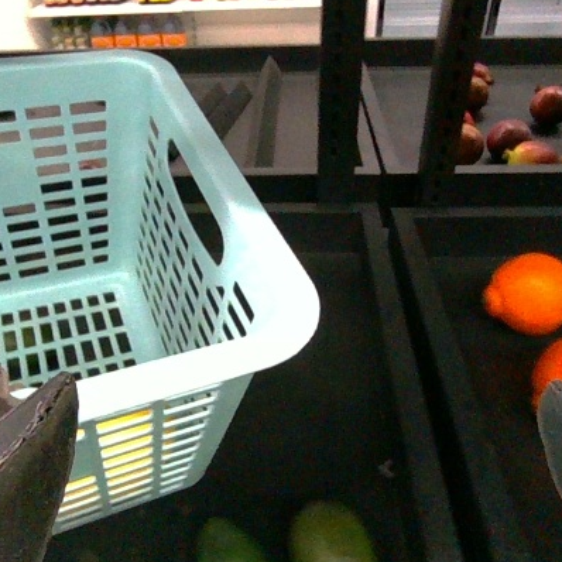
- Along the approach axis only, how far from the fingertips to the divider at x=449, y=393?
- 28.8 cm
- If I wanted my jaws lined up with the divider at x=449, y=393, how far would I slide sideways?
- 15.2 cm to the right
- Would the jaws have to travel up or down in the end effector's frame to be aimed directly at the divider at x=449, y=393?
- down
